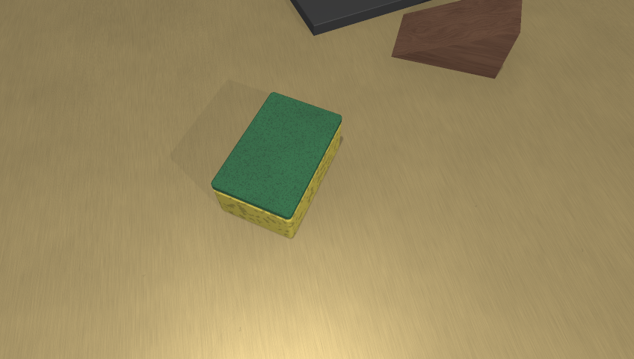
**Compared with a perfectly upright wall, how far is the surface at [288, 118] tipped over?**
approximately 90 deg

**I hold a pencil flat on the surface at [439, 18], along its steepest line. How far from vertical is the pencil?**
approximately 62 deg

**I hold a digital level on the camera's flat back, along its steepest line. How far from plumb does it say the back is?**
approximately 60 deg

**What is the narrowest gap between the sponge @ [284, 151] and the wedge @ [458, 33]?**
approximately 11.1 centimetres

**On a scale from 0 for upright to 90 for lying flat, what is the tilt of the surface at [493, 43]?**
approximately 0 deg

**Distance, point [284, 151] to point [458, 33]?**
approximately 19.3 centimetres

